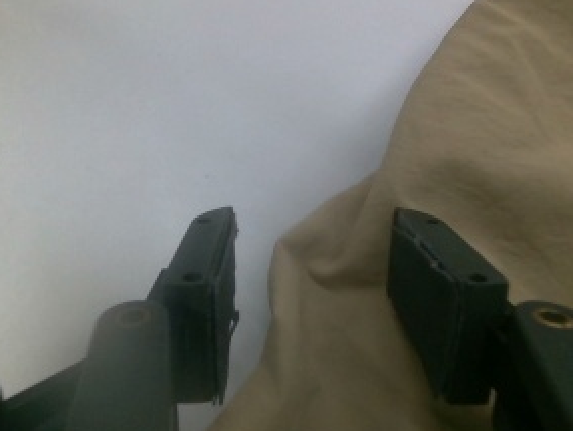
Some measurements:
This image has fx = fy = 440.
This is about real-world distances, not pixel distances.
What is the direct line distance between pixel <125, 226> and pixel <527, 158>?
They're about 12.1cm apart.
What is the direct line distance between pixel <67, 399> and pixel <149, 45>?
They're about 14.9cm apart.
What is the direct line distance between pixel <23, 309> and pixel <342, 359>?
They're about 8.6cm apart.
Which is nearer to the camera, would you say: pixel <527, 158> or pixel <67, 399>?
Going with pixel <67, 399>.
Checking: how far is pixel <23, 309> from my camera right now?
11.5cm.
